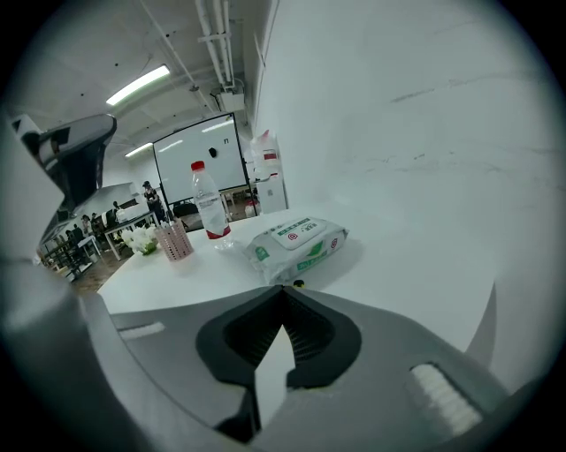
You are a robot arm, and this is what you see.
depth reading for the wipes pack (mm):
215
the spot at column 317, row 181 depth (mm):
679
